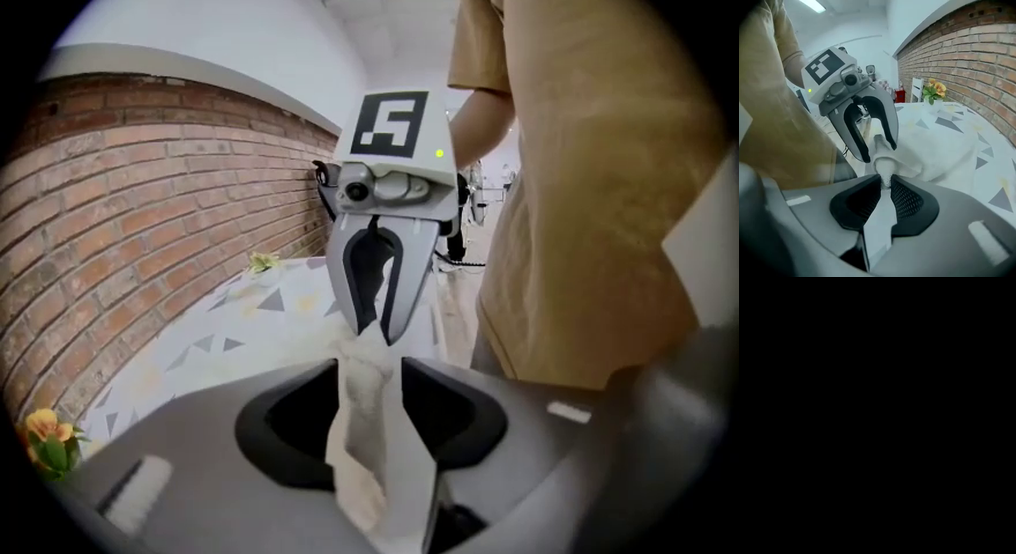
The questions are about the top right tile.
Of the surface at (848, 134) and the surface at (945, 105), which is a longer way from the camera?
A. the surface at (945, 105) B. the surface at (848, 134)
A
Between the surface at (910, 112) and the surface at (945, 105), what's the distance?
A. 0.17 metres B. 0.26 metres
B
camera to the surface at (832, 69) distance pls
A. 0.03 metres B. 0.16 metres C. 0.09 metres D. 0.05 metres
C
